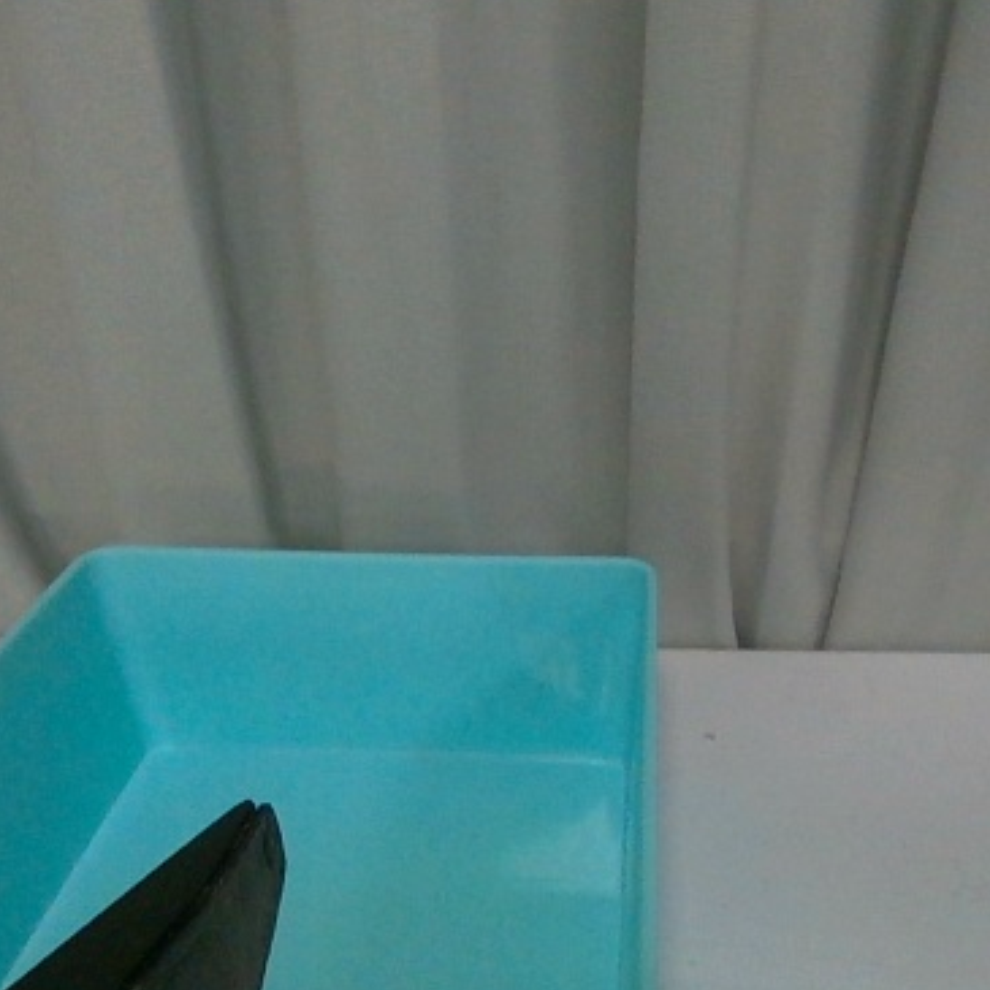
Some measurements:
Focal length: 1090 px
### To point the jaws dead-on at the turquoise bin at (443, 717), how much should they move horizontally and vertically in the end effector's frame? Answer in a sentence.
Move the gripper 3.1 inches left and 8.8 inches down.

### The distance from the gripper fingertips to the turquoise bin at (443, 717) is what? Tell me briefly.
About 15.3 inches straight-line.

